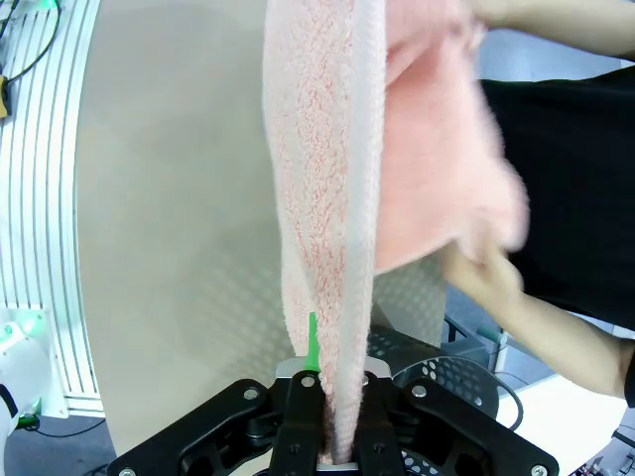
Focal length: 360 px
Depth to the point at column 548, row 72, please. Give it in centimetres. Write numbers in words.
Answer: one hundred seventy-six centimetres
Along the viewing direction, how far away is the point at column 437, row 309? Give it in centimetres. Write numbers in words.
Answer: sixty-one centimetres
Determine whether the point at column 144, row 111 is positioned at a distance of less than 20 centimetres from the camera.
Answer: no
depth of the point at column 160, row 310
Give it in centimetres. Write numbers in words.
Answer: forty-seven centimetres
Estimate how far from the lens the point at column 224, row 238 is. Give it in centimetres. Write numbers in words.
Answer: forty-nine centimetres
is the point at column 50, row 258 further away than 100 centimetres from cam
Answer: no
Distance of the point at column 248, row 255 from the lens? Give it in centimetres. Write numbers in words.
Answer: fifty centimetres
